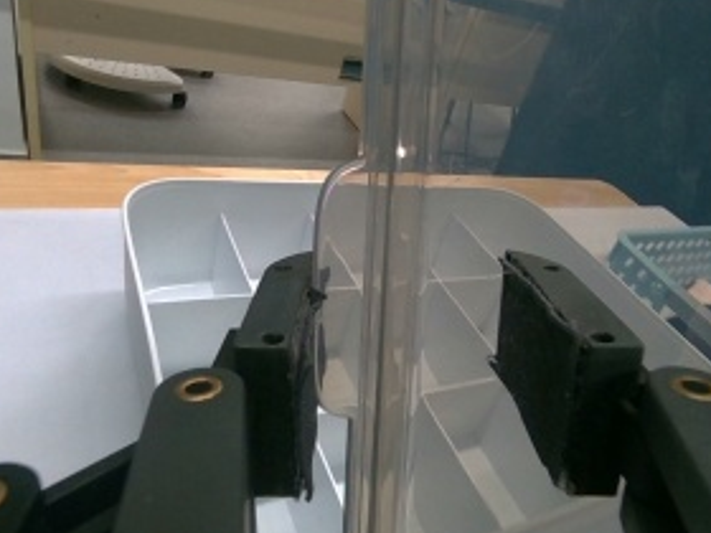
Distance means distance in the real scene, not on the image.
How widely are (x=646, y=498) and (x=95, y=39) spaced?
146.8 cm

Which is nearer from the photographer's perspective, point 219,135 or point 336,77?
point 336,77

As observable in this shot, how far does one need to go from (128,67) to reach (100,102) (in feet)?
0.474

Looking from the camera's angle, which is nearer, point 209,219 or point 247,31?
point 209,219

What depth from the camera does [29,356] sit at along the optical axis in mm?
291

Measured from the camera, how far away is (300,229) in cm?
37.4

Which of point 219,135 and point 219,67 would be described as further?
point 219,135

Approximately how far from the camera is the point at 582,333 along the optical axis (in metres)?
0.074

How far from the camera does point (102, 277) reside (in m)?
0.350

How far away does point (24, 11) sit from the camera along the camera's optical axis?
115.8 cm

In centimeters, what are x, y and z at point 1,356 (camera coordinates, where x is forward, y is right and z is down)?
(28.7, -18.6, 4.7)

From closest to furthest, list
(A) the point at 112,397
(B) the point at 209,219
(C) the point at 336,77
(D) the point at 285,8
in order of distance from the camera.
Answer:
(A) the point at 112,397, (B) the point at 209,219, (D) the point at 285,8, (C) the point at 336,77

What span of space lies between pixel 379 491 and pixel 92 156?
1.638 m

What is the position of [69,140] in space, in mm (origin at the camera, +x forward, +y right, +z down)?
(1535, -800, -352)

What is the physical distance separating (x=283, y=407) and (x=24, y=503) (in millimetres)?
31

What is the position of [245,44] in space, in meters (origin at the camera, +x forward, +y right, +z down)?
(1.430, -0.287, -0.578)

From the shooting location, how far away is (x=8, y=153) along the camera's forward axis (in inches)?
51.24

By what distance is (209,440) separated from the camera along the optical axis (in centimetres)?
5.9

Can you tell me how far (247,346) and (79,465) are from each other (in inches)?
9.02

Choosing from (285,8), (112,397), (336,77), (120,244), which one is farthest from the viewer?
(336,77)

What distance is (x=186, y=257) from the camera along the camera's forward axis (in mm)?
344

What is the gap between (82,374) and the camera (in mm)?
292
